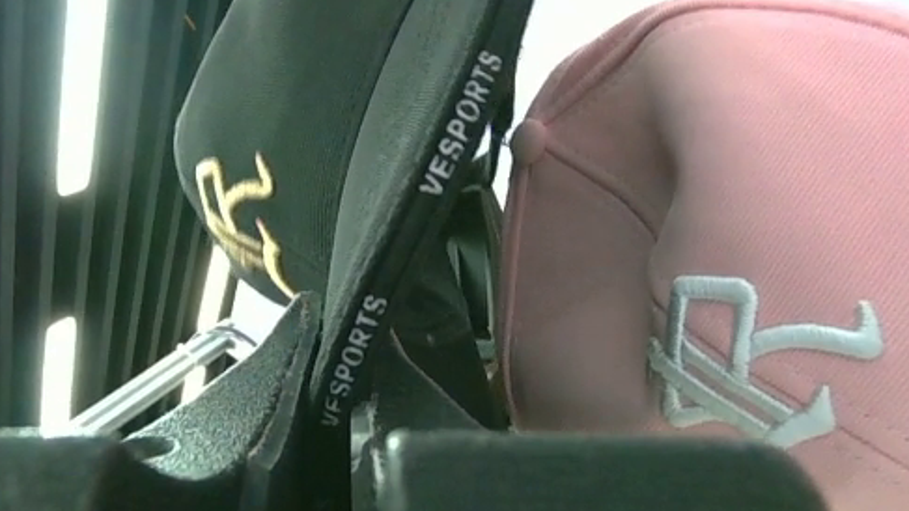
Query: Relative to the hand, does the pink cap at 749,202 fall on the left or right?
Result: right
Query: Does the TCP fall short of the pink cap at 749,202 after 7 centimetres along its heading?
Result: No
